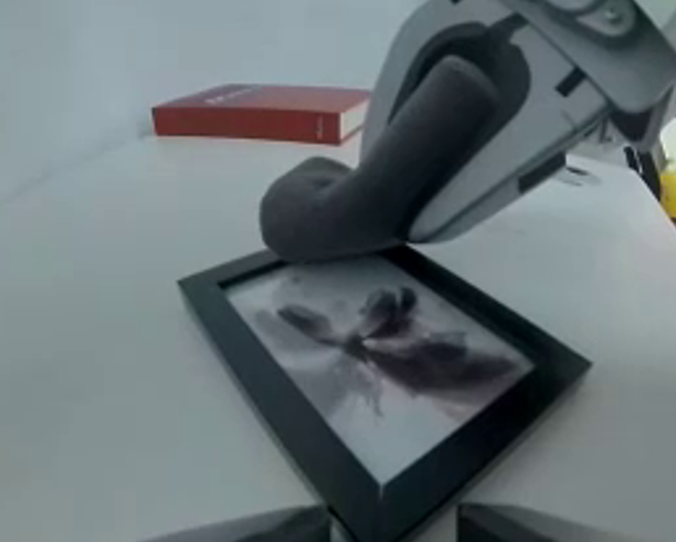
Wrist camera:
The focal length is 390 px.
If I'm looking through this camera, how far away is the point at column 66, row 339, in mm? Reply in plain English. Along the camera's viewing axis, the point at column 66, row 339 is 175 mm out.
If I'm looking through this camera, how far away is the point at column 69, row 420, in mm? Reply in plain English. Along the camera's viewing axis, the point at column 69, row 420 is 136 mm out.
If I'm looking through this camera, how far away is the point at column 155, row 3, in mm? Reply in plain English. Along the camera's viewing axis, the point at column 155, row 3 is 454 mm out.
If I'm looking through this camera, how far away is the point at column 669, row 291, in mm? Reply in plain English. Along the camera's viewing axis, the point at column 669, row 291 is 192 mm out.
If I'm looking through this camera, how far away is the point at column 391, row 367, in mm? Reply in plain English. Along the camera's viewing axis, the point at column 391, row 367 is 148 mm out.
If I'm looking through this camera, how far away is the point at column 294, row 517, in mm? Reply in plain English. Along the camera's viewing axis, the point at column 294, row 517 is 89 mm out.
